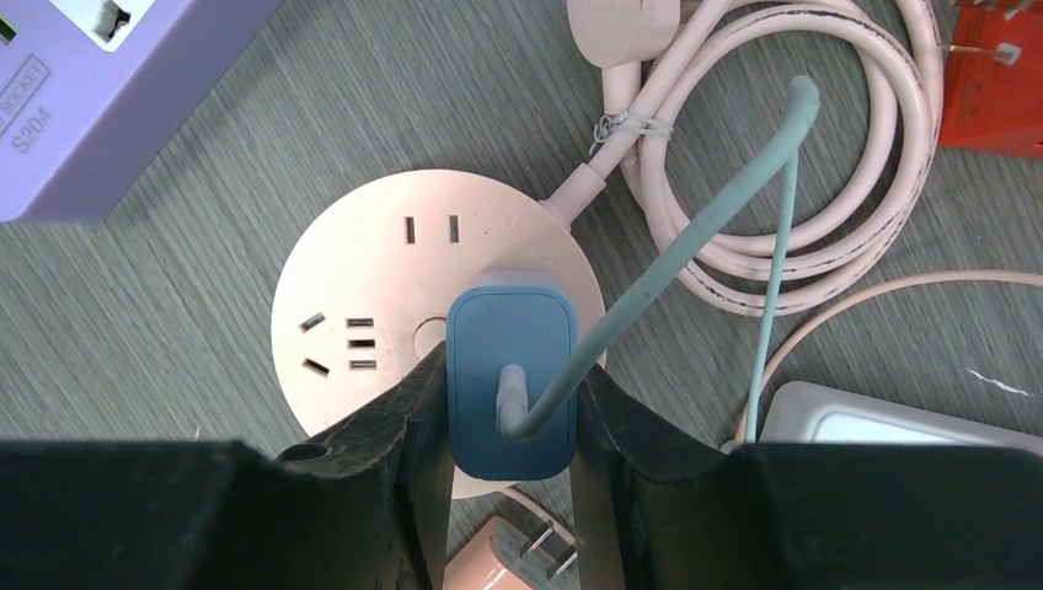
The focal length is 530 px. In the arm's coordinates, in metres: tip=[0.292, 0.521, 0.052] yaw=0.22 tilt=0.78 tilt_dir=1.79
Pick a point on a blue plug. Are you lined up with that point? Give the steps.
Blue plug: at (511, 326)
Where the gripper would land if lowered vertically: (513, 356)
Error right in the image ≈ 0.000 m
Error up in the image ≈ 0.014 m
Image right, in the arm's axes = (cos(yaw), sin(yaw)) = (cos(0.22), sin(0.22)) = (0.976, 0.218)
Image up, in the arm's axes = (-sin(yaw), cos(yaw)) = (-0.218, 0.976)
Move = error right × image right + error up × image up = 0.000 × (0.976, 0.218) + 0.014 × (-0.218, 0.976) = (-0.003, 0.014) m
New position = tip + move = (0.292, 0.521) + (-0.003, 0.014) = (0.289, 0.535) m
Length of the move = √((-0.003)² + 0.014²) = 0.014 m
Lined up (within 0.02 m)? 0.014 < 0.02, so yes
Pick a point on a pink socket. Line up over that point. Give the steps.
Pink socket: at (369, 264)
Where the gripper would land if lowered vertically: (513, 356)
Error right in the image ≈ -0.043 m
Error up in the image ≈ 0.025 m
Image right, in the arm's axes = (cos(yaw), sin(yaw)) = (cos(0.22), sin(0.22)) = (0.976, 0.218)
Image up, in the arm's axes = (-sin(yaw), cos(yaw)) = (-0.218, 0.976)
Move = error right × image right + error up × image up = -0.043 × (0.976, 0.218) + 0.025 × (-0.218, 0.976) = (-0.047, 0.015) m
New position = tip + move = (0.292, 0.521) + (-0.047, 0.015) = (0.245, 0.536) m
Length of the move = √((-0.047)² + 0.015²) = 0.049 m
Already lined up (within 0.02 m)? 0.049 ≥ 0.02, so no
